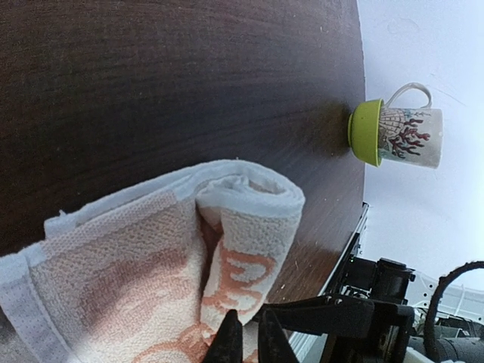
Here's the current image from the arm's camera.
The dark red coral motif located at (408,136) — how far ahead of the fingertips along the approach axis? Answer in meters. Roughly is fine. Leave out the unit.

0.25

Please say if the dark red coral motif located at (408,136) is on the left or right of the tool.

right

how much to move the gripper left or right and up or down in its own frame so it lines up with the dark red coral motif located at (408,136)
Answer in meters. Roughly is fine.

right by 0.22; up by 0.03

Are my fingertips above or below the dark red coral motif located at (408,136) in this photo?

below

